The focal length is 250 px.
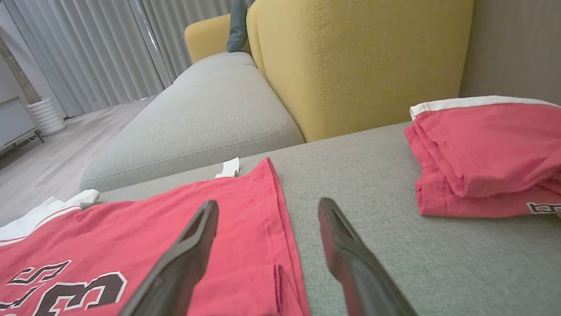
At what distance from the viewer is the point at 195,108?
0.742 meters

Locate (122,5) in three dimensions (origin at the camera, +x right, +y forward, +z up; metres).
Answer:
(-1.940, 3.102, 1.875)

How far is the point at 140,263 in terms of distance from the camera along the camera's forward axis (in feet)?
0.679

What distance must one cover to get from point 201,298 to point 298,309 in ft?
0.219

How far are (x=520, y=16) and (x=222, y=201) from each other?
52.7 cm

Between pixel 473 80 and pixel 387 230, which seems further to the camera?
pixel 473 80

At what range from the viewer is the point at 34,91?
277.4 cm

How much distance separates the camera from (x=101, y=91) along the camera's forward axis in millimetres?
3442

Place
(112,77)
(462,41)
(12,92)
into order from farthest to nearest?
(112,77), (12,92), (462,41)

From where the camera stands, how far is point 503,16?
43.5 cm

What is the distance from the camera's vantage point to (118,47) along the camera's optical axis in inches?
129.01

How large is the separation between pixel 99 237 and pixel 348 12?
19.03 inches

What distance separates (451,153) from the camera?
0.221m

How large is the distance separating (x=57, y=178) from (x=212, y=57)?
1.610 meters

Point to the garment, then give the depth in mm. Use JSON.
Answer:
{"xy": [117, 228], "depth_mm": 258}

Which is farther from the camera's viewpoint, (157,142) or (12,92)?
(12,92)

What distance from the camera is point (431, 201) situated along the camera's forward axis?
0.210m

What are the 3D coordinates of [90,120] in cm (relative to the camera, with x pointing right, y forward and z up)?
(-237.2, 301.1, 47.6)
